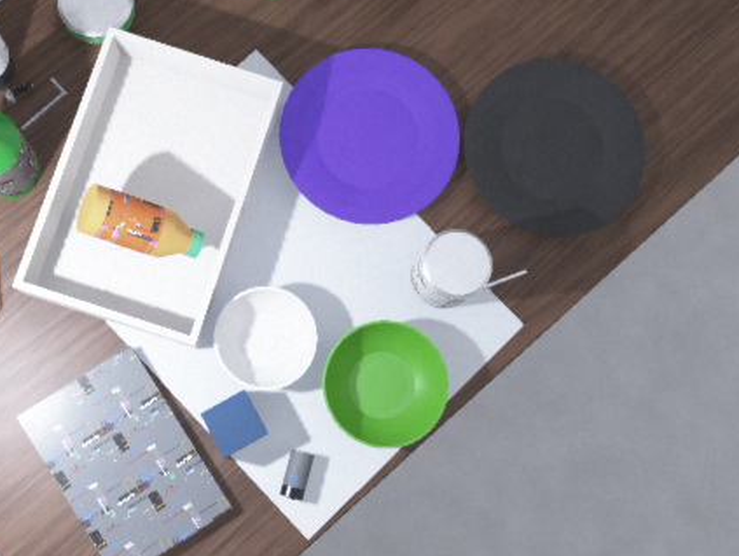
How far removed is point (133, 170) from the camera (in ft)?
4.43

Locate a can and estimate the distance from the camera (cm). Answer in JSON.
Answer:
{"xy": [451, 268], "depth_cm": 126.2}

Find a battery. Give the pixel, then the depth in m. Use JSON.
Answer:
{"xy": [297, 474], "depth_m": 1.304}

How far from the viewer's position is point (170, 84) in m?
1.37

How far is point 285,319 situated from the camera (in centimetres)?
134.1

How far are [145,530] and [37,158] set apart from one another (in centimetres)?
42.2

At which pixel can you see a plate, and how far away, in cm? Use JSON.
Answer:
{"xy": [554, 147], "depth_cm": 140.0}

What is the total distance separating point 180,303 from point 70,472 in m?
0.21

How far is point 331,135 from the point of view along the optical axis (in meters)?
1.38

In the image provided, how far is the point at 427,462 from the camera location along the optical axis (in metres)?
2.28

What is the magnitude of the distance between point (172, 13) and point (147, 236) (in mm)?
297

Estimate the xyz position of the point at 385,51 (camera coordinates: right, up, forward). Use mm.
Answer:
(18, 262, 1382)

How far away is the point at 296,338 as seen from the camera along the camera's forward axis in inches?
52.70

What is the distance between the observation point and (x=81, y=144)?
1.31m

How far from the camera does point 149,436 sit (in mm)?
1302

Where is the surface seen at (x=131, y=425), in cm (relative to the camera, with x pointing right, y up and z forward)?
(-25.6, -15.8, 130.1)
